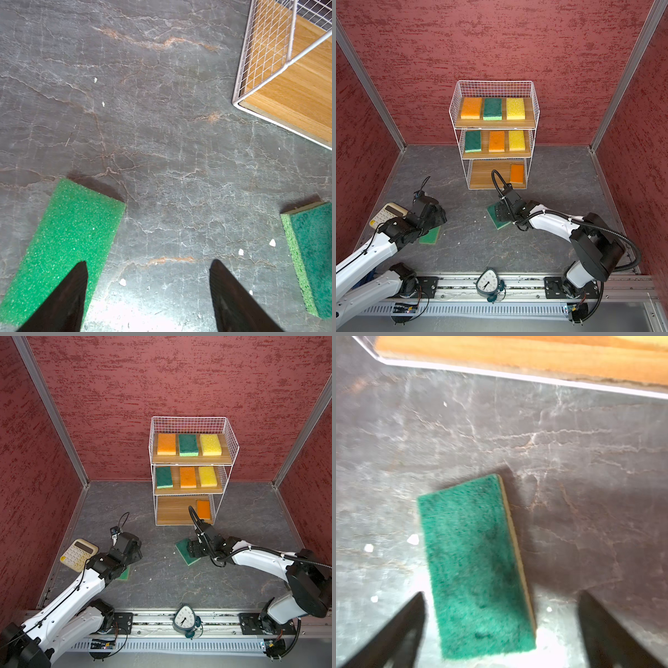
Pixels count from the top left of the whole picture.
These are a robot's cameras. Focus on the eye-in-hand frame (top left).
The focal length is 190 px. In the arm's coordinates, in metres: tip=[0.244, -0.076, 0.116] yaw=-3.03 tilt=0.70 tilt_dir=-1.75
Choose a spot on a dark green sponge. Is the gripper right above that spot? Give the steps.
Dark green sponge: pixel (321, 259)
Spot straight below the gripper: (122, 238)
Gap right in the image ≈ 0.247 m
Gap up in the image ≈ -0.033 m
Image right, in the arm's axes = (cos(yaw), sin(yaw)) = (cos(-3.03), sin(-3.03)) = (-0.994, -0.111)
Image up, in the arm's axes = (-sin(yaw), cos(yaw)) = (0.111, -0.994)
Move = gap right * image right + gap up * image up = 0.247 * (-0.994, -0.111) + (-0.033) * (0.111, -0.994) = (-0.249, 0.005) m
New position = tip + move = (0.244, -0.076) + (-0.249, 0.005) = (-0.005, -0.071) m
Length of the move = sqrt((-0.249)^2 + 0.005^2) = 0.249 m
Lined up (within 0.02 m)? 0.249 >= 0.02, so no
